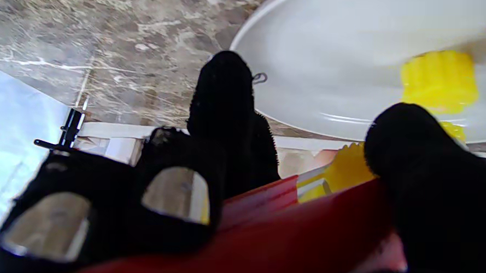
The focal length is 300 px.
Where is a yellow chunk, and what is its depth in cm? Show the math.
Position in the image: (440, 85)
Edge pixels: (438, 51), (441, 113)
Span in the image = sqrt((441 - 438)^2 + (113 - 51)^2) = 62 px
Real span ≈ 4.5 cm
Depth = focal length * real span / span in the image = 300 * 4.5 / 62 = 21.8 cm
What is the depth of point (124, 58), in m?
0.347
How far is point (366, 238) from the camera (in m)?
0.070
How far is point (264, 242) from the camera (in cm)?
6.4
